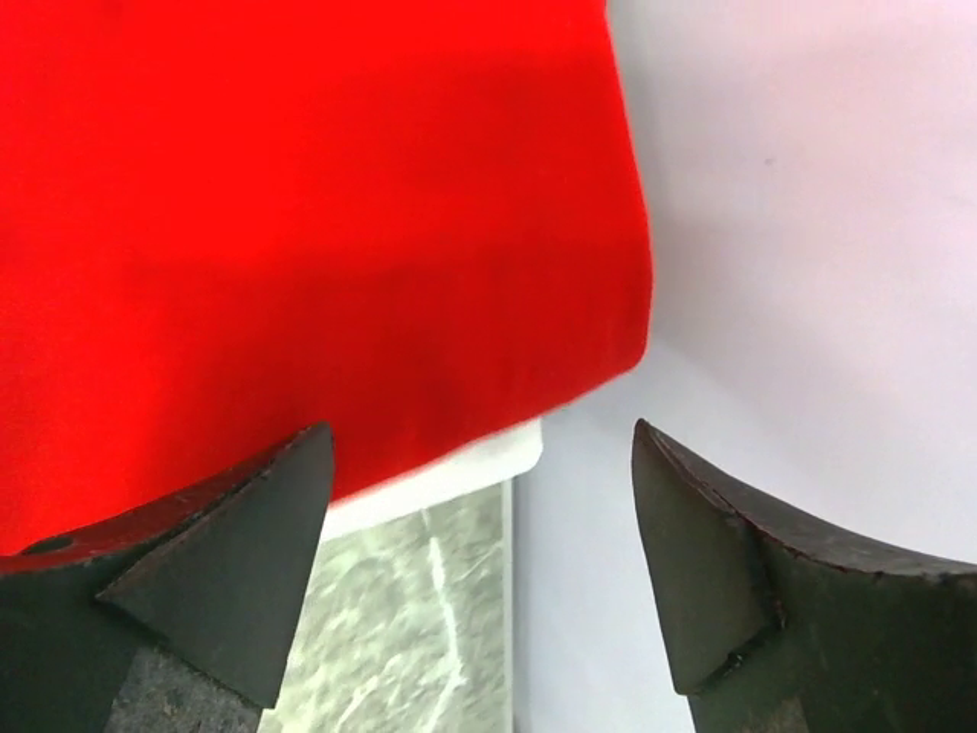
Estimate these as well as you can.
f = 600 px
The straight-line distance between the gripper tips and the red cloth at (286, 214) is 7 cm.
